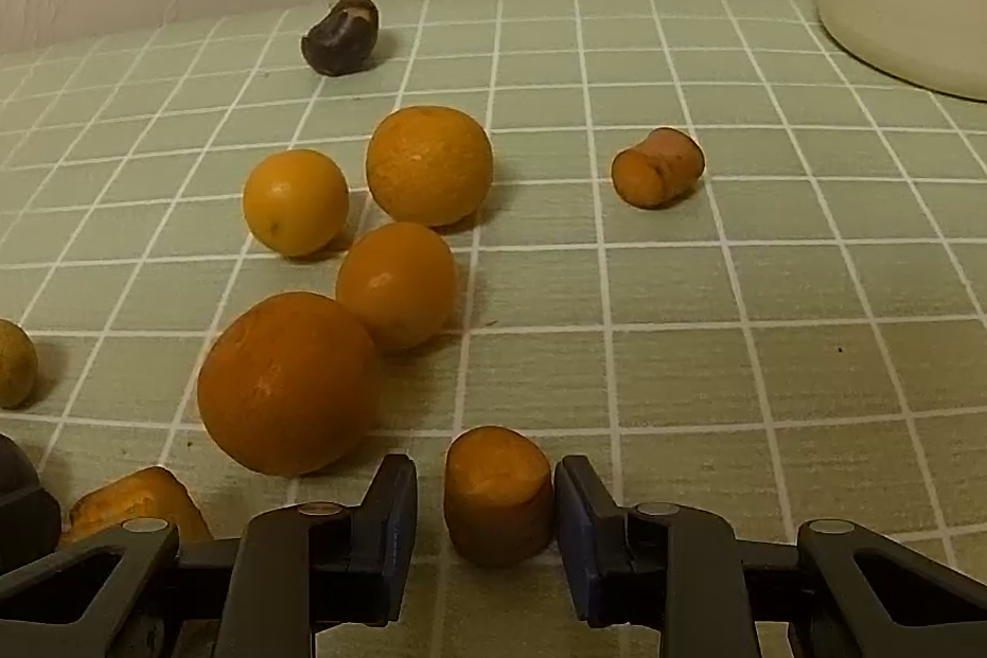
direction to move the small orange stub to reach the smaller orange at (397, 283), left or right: left
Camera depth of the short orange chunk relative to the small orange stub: closer.
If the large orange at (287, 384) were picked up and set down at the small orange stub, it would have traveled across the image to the right.
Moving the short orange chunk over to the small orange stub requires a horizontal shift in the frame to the right.
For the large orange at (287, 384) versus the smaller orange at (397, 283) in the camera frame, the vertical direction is down.
